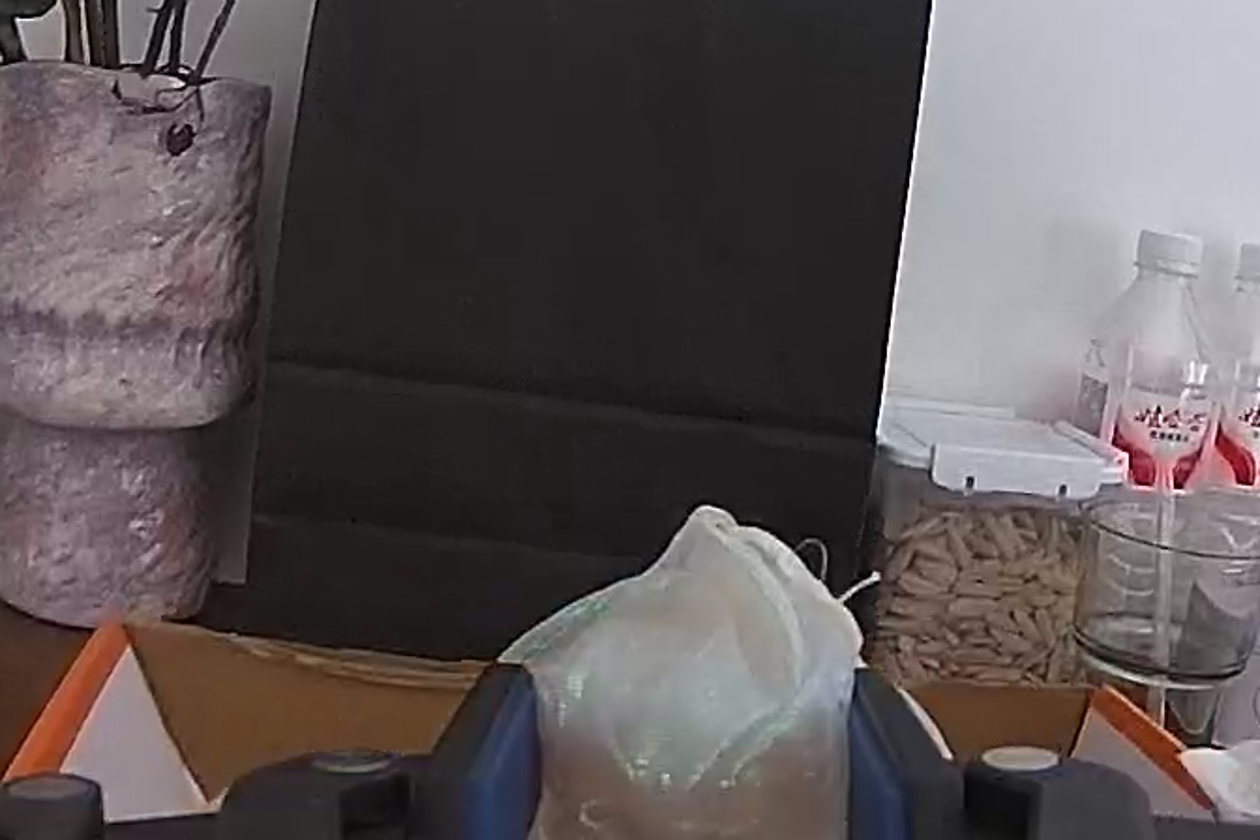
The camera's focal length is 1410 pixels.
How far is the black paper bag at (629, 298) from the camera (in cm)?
57.1
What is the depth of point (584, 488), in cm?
56.9
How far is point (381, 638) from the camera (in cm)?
56.7
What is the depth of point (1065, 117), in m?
0.676
